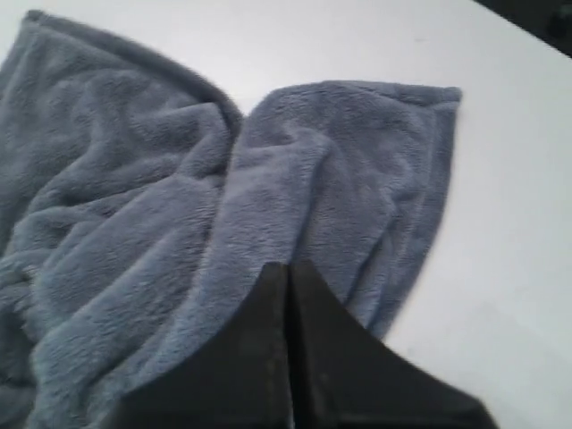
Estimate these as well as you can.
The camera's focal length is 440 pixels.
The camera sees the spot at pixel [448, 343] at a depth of 32.5 centimeters.
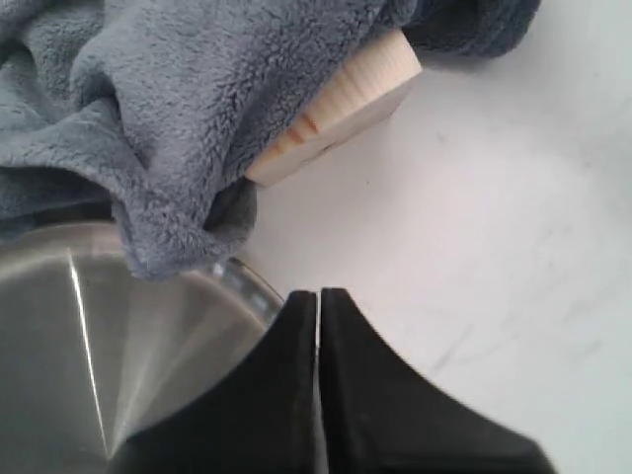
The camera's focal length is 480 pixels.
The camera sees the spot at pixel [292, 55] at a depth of 15.9 centimeters.
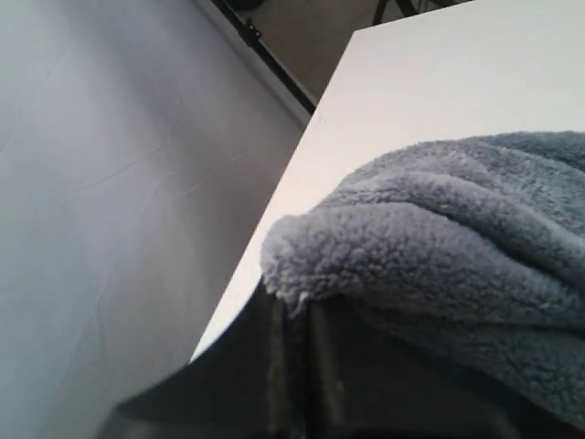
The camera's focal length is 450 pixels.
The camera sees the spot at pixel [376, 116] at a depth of 44.4 centimeters.
